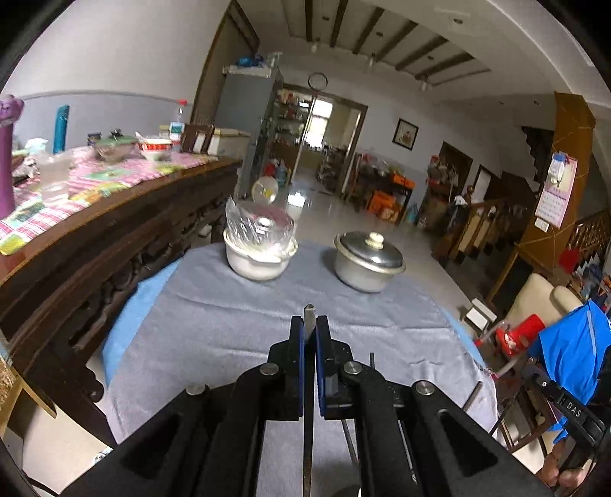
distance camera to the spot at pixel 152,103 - 1203 mm
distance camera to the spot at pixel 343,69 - 3333 mm
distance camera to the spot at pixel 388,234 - 3391 mm
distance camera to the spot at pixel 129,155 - 534 mm
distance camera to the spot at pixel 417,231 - 4203 mm
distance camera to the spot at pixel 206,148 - 1137 mm
